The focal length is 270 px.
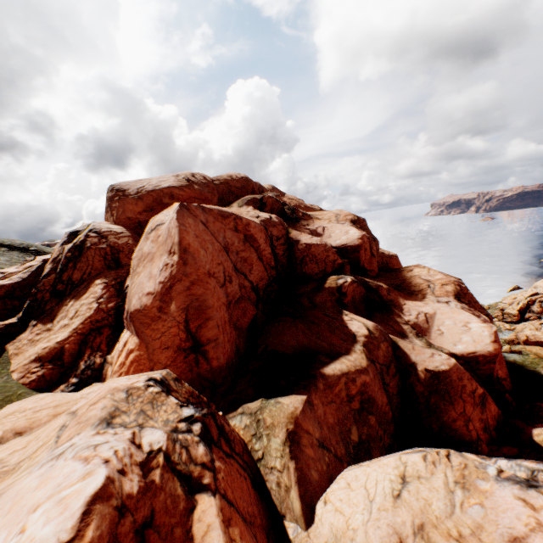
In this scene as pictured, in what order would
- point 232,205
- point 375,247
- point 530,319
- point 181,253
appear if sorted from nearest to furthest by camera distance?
point 181,253 < point 232,205 < point 375,247 < point 530,319

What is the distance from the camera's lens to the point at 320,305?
24.3m

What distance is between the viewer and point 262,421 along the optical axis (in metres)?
11.8

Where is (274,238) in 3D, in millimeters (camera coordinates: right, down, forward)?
(308, -3389, 28172)

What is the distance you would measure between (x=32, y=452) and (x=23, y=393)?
598 inches

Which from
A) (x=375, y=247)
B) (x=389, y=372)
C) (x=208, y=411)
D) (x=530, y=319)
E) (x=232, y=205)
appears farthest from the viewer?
(x=530, y=319)

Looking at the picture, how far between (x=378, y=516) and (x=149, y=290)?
15.3m

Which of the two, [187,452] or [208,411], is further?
[208,411]

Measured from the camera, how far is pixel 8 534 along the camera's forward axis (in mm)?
5059

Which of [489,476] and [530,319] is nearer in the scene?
[489,476]

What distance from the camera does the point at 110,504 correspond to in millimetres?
5031

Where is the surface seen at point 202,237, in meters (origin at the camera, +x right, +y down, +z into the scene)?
(-4.85, -2.35, 19.06)

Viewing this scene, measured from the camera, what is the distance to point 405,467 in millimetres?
8445

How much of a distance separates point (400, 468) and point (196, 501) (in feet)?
20.2

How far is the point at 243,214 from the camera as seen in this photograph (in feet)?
94.9

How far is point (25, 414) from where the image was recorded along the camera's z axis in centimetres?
1431

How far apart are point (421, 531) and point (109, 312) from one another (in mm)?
23601

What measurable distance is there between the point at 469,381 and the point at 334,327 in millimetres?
10443

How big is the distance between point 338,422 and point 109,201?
1238 inches

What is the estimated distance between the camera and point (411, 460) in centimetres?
859

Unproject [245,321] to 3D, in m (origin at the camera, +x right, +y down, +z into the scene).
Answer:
(-1.94, 3.72, 20.38)

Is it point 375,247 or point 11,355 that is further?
point 375,247

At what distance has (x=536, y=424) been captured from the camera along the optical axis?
20.4m
